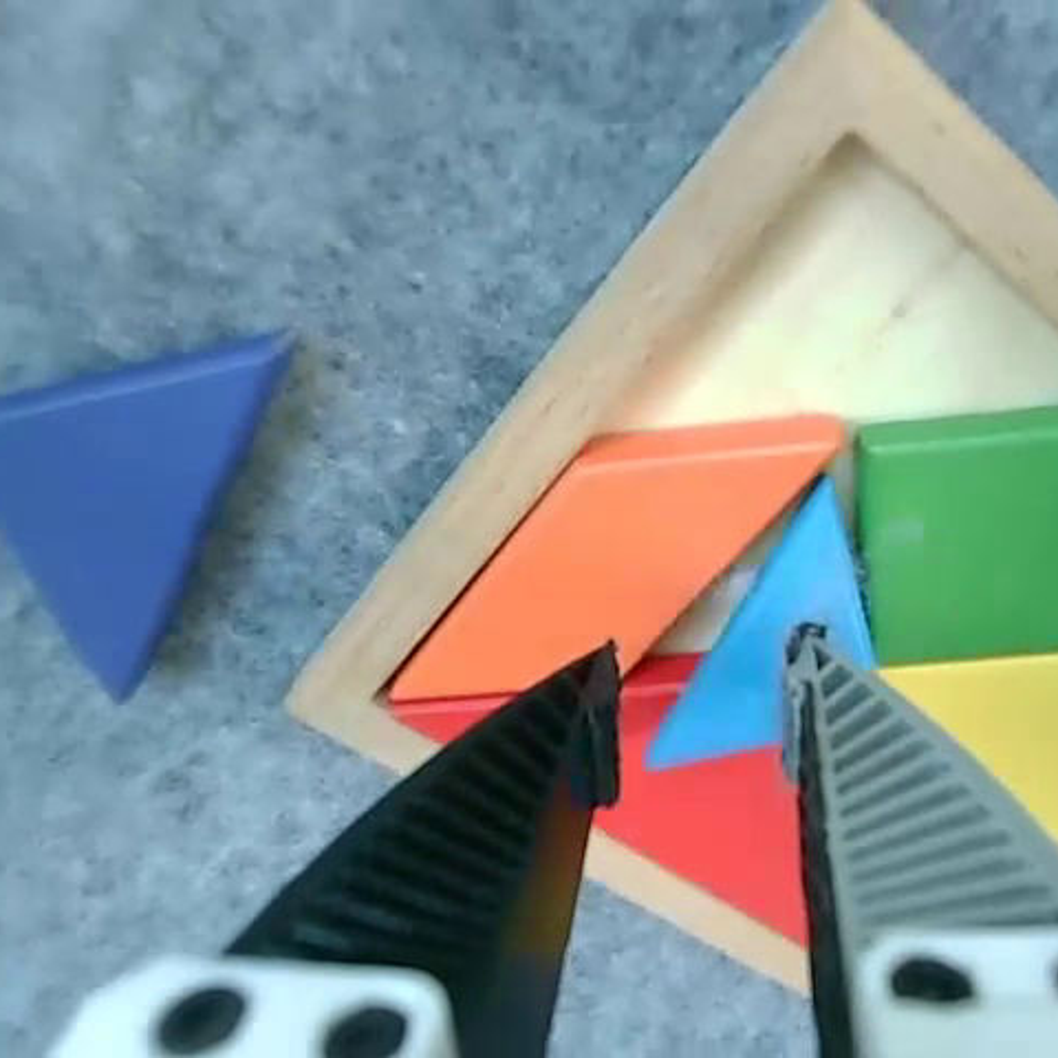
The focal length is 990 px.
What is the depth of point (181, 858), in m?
0.176
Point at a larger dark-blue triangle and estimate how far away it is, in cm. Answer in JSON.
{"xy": [115, 497], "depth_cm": 12.9}
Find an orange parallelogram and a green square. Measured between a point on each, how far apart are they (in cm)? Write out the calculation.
Orange parallelogram: at (611, 552), depth ≈ 13.2 cm
Green square: at (997, 530), depth ≈ 13.0 cm
Offset across the image ≈ 5.0 cm
Depth offset = 13.2 − 13.0 = 0.2 cm
Total distance = √(offset across the image² + depth offset²) = √(5.0² + 0.2²) = 5.0 cm
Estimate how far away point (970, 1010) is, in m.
0.071
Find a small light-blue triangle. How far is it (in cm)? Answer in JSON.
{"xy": [776, 607], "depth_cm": 13.6}
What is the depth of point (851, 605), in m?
0.136
